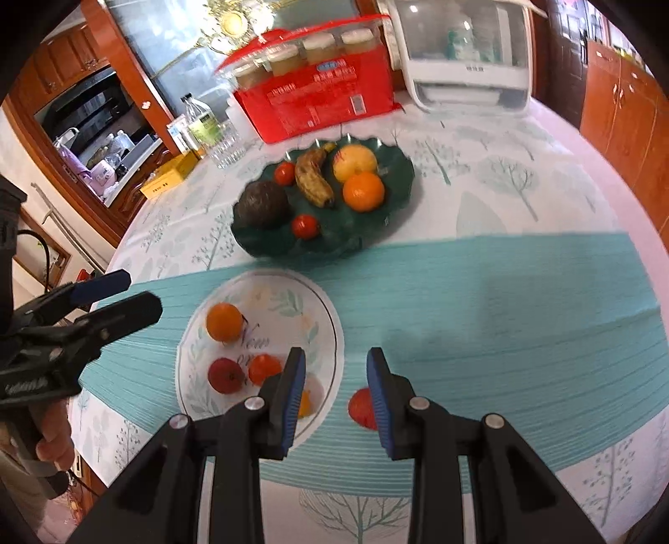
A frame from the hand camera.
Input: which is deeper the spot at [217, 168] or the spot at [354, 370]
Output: spot at [217, 168]
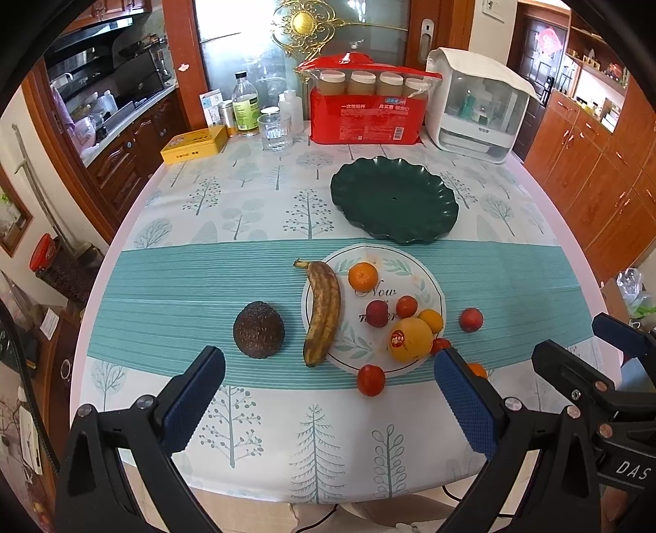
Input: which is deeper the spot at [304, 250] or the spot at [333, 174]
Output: spot at [333, 174]
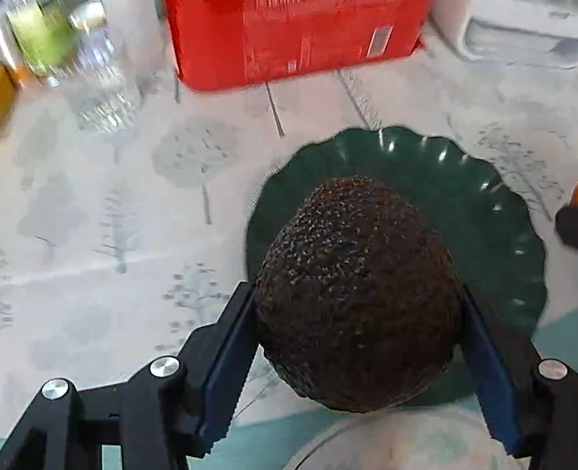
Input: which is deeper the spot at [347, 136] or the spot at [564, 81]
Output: spot at [564, 81]
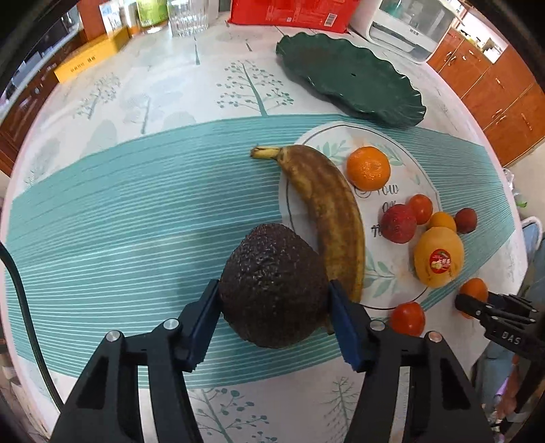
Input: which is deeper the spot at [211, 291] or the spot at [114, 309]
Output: spot at [114, 309]
